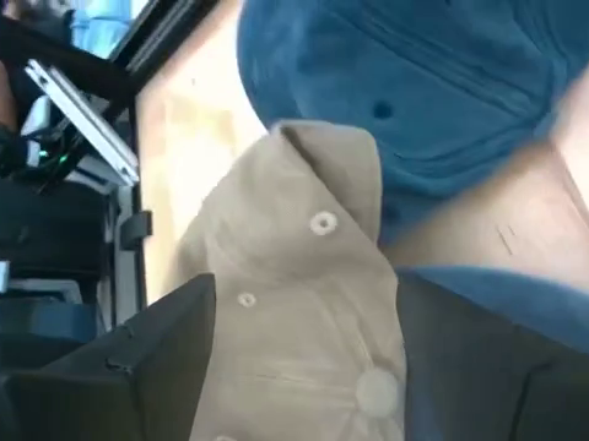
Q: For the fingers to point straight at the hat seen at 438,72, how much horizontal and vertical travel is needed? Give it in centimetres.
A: 6.3 cm to the right, 5.6 cm up
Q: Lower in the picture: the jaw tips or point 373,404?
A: Point 373,404
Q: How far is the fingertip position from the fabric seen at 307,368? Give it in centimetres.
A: 6.1 cm
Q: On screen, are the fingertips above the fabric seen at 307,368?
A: Yes
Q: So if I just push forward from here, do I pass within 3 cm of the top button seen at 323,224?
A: Yes
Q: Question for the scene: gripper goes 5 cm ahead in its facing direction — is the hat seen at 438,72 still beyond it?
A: Yes
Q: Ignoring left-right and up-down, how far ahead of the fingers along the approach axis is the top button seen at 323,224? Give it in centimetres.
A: 2.4 cm
